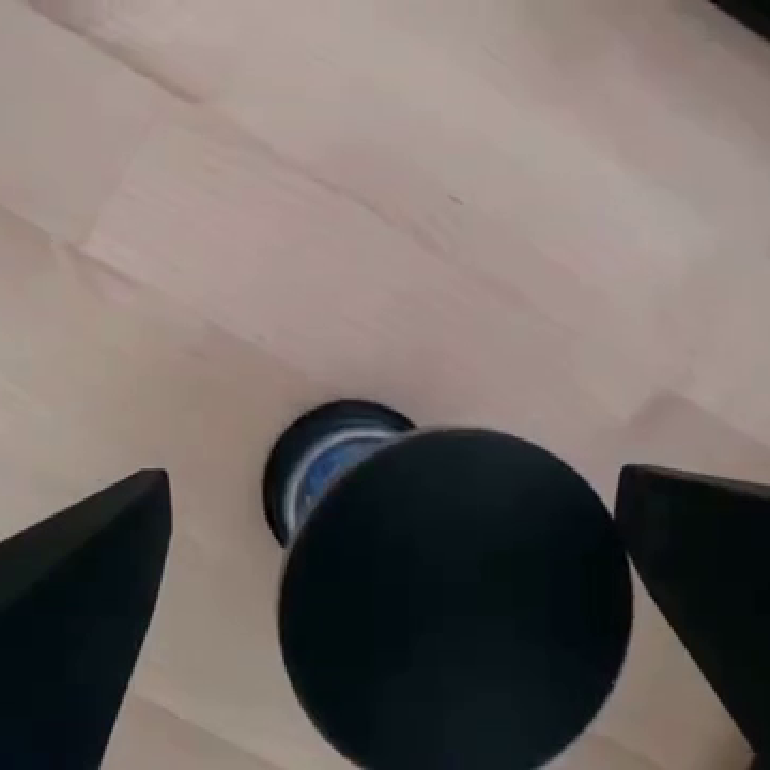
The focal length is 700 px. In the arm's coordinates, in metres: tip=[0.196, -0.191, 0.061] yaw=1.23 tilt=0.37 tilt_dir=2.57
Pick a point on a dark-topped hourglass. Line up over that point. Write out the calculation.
Dark-topped hourglass: at (452, 589)
Going straight down, the gripper lands at: (403, 501)
Error right in the picture ≈ 0.001 m
Error up in the picture ≈ -0.007 m
Picture right, in the arm's axes = (cos(yaw), sin(yaw)) = (cos(1.23), sin(1.23)) = (0.334, 0.942)
Picture up, in the arm's axes = (-sin(yaw), cos(yaw)) = (-0.942, 0.334)
Move = error right × picture right + error up × picture up = 0.001 × (0.334, 0.942) + (-0.007) × (-0.942, 0.334) = (0.007, -0.001) m
Goal = tip + move = (0.196, -0.191) + (0.007, -0.001) = (0.203, -0.192) m
Length of the move = √(0.007² + (-0.001)²) = 0.007 m
Lined up already (within 0.02 m)? 0.007 < 0.02, so yes
